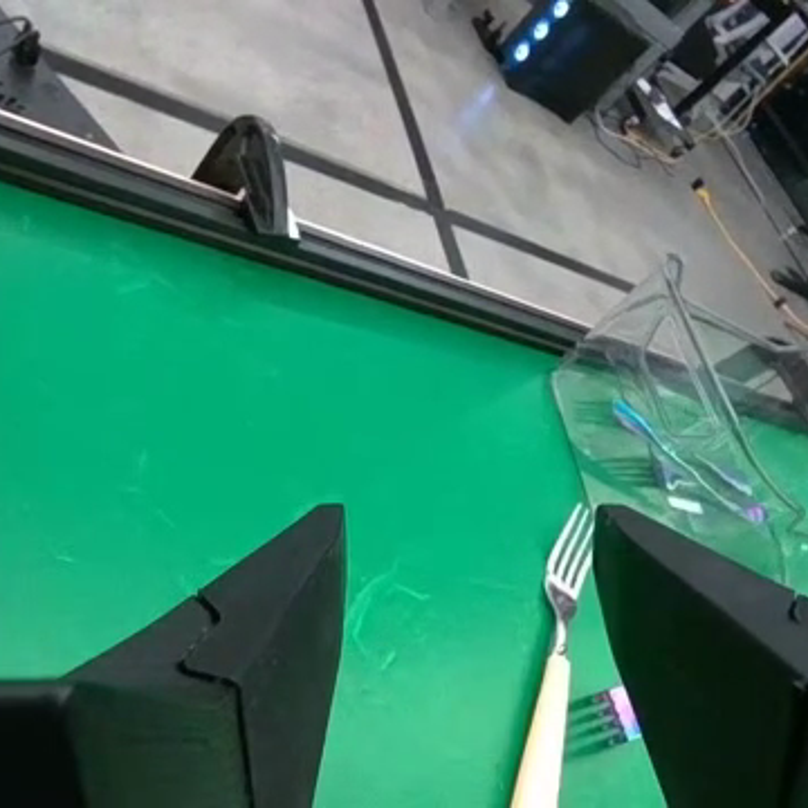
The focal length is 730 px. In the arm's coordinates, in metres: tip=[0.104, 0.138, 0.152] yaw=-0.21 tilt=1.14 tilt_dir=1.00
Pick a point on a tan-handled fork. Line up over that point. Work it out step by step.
Tan-handled fork: at (568, 559)
Where the gripper would land: (110, 753)
Offset right in the picture ≈ 0.213 m
Offset up in the picture ≈ 0.124 m
Picture right, in the arm's axes = (cos(yaw), sin(yaw)) = (cos(-0.21), sin(-0.21)) = (0.978, -0.208)
Picture up, in the arm's axes = (-sin(yaw), cos(yaw)) = (0.208, 0.978)
Move = offset right × picture right + offset up × picture up = 0.213 × (0.978, -0.208) + 0.124 × (0.208, 0.978) = (0.234, 0.077) m
Target = tip + move = (0.104, 0.138) + (0.234, 0.077) = (0.338, 0.215) m
Length of the move = √(0.234² + 0.077²) = 0.246 m
Already lined up (within 0.02 m)? 0.246 ≥ 0.02, so no
